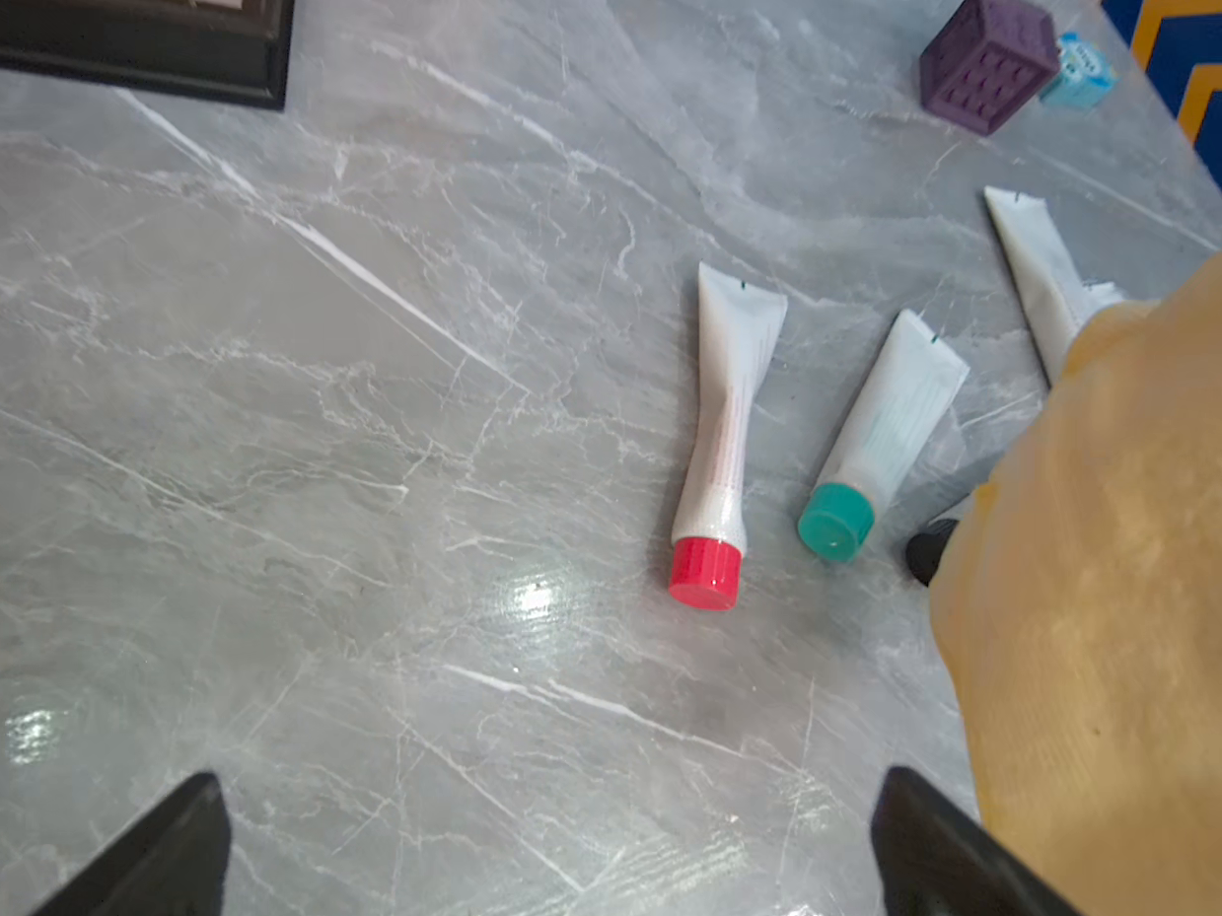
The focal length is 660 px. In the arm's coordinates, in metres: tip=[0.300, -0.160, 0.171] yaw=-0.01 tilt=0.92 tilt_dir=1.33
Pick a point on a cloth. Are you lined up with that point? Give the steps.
Cloth: pixel (1172, 537)
Spot straight below the gripper: (436, 772)
Offset right in the image: about 0.163 m
Offset up in the image: about 0.051 m
Image right, in the arm's axes = (cos(yaw), sin(yaw)) = (cos(-0.01), sin(-0.01)) = (1.000, -0.010)
Image up, in the arm's axes = (-sin(yaw), cos(yaw)) = (0.010, 1.000)
Move = offset right * image right + offset up * image up = 0.163 * (1.000, -0.010) + 0.051 * (0.010, 1.000) = (0.164, 0.049) m
New position = tip + move = (0.300, -0.160) + (0.164, 0.049) = (0.464, -0.111) m
Distance to move = sqrt(0.164^2 + 0.049^2) = 0.171 m
Lined up (within 0.02 m)? 0.171 >= 0.02, so no
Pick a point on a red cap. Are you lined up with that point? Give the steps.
Red cap: pixel (705, 575)
Spot straight below the gripper: (436, 772)
Offset right in the image: about 0.094 m
Offset up in the image: about 0.063 m
Image right, in the arm's axes = (cos(yaw), sin(yaw)) = (cos(-0.01), sin(-0.01)) = (1.000, -0.010)
Image up, in the arm's axes = (-sin(yaw), cos(yaw)) = (0.010, 1.000)
Move = offset right * image right + offset up * image up = 0.094 * (1.000, -0.010) + 0.063 * (0.010, 1.000) = (0.095, 0.062) m
New position = tip + move = (0.300, -0.160) + (0.095, 0.062) = (0.395, -0.098) m
Distance to move = sqrt(0.095^2 + 0.062^2) = 0.113 m
Lined up (within 0.02 m)? 0.113 >= 0.02, so no
